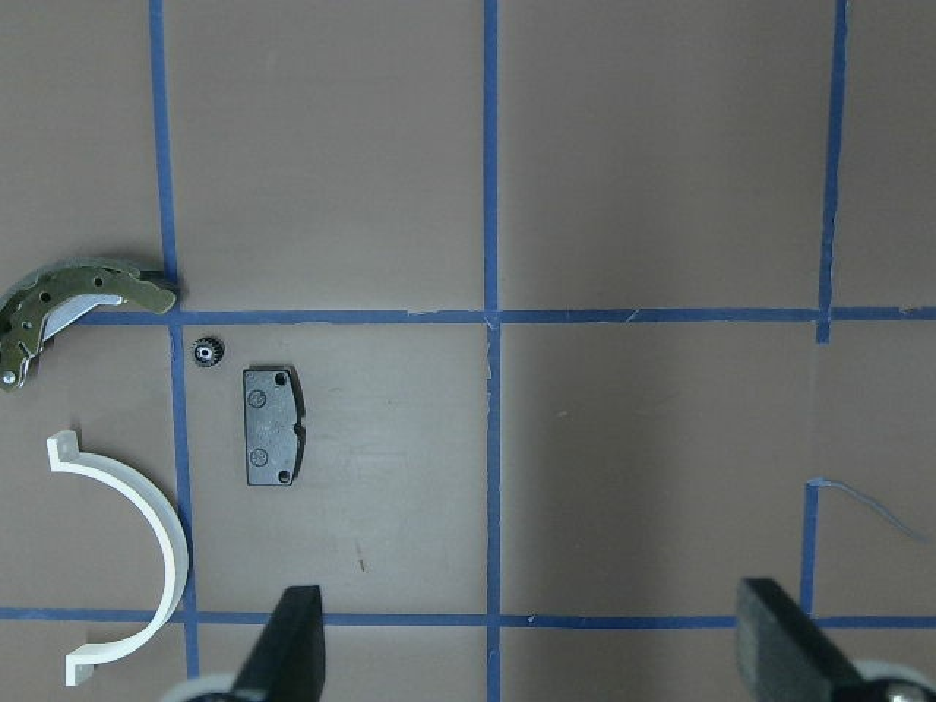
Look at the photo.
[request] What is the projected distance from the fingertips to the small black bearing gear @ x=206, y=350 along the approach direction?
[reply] 34.9 cm
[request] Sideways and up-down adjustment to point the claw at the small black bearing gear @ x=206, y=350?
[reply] left by 21.3 cm, then up by 2.1 cm
